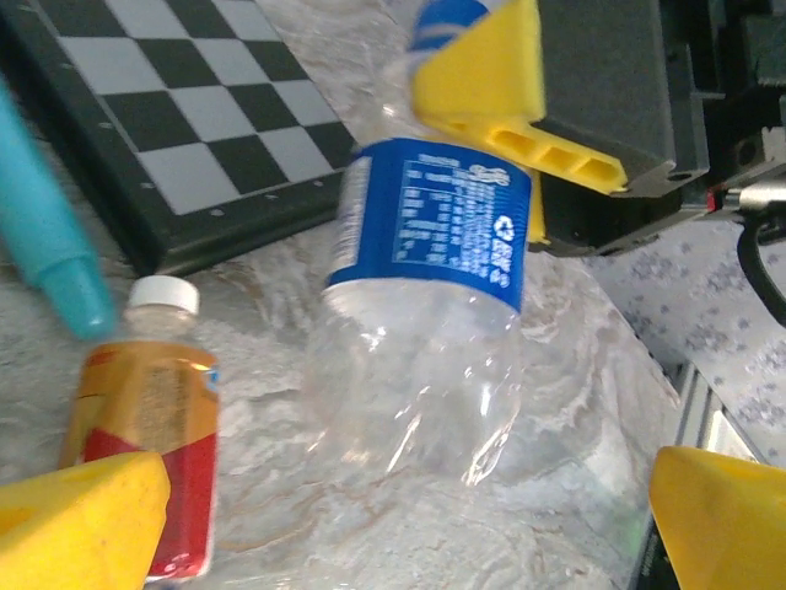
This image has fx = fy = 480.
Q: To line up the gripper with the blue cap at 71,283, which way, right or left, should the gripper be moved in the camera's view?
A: left
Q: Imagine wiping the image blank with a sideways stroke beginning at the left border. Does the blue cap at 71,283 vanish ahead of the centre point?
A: yes
